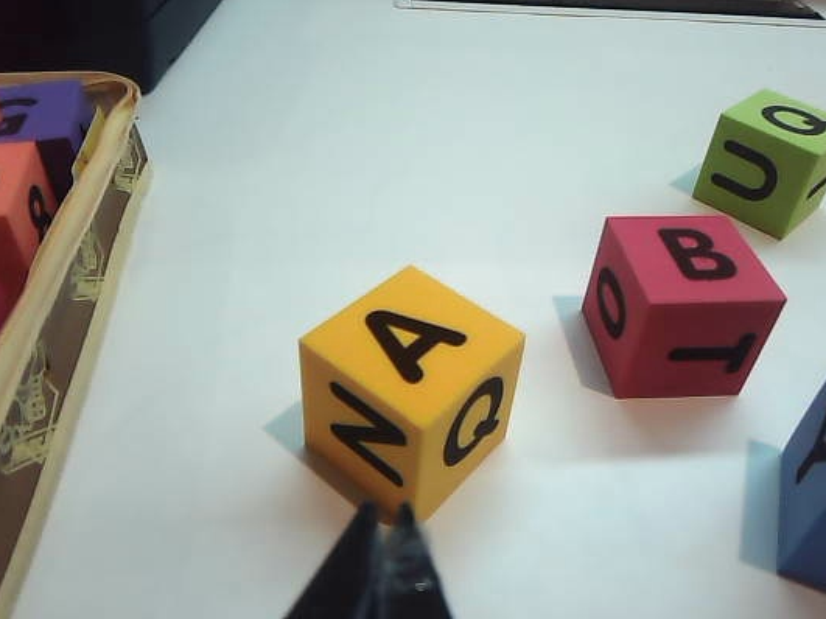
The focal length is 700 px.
- Judging from the image, how far is the lime-green block at (770, 159) from the yellow-orange block at (411, 388)?
- approx 9.4 inches
- Teleop here, how wide is the yellow-orange block at (411, 388) so I can set the jaws?
- Around 3.0 inches across.
- Looking at this photo, what's the depth of the open fabric case at (36, 324)?
- It's 8.2 inches away.
- So how far away from us is the lime-green block at (770, 159) in this picture?
- It's 13.6 inches away.
- What's the spatial distance between the red block at (682, 304) and the open fabric case at (36, 324)?
- That's roughly 8.0 inches.
- When you look at this photo, can you tell me which of the two, the yellow-orange block at (411, 388) or the red block at (682, 304), is positioned farther away from the camera that took it?
- That's the red block.
- Please check if the red block at (682, 304)'s width goes beyond 7.1 inches. True or false?
- false
